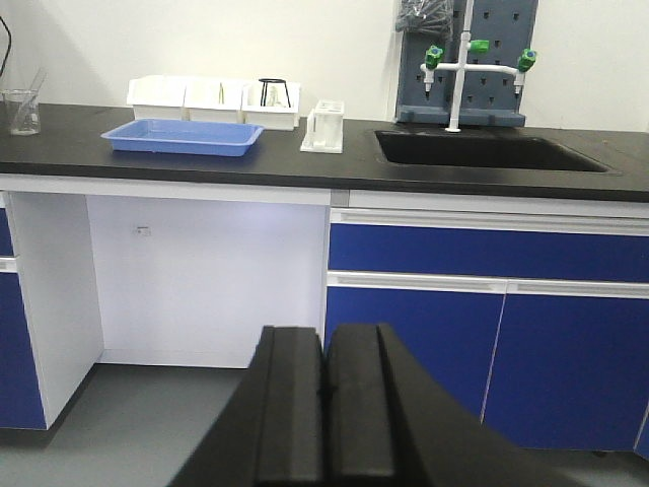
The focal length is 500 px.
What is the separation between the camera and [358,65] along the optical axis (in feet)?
5.349

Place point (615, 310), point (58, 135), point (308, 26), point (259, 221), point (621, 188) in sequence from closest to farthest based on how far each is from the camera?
point (621, 188) < point (615, 310) < point (58, 135) < point (259, 221) < point (308, 26)

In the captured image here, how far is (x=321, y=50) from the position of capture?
5.299ft

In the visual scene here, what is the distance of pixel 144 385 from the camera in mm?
1552

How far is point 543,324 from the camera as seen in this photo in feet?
3.688

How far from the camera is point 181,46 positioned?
1.617m

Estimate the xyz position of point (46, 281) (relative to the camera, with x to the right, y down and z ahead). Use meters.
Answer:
(-0.663, 0.126, 1.222)

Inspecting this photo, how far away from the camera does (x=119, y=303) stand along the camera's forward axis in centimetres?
153.0

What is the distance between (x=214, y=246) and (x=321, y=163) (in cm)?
52.5

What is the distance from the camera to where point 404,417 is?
80 millimetres

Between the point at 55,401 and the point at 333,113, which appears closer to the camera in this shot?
the point at 333,113

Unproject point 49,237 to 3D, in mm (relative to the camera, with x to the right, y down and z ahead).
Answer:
(-656, 21, 1221)

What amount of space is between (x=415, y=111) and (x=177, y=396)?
113.5 cm

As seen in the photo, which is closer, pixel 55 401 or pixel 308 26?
pixel 55 401

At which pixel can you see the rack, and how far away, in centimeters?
(325, 127), 119.8 centimeters

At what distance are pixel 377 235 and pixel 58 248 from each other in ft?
2.645

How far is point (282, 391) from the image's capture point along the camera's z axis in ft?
0.289

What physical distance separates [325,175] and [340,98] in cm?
73.9
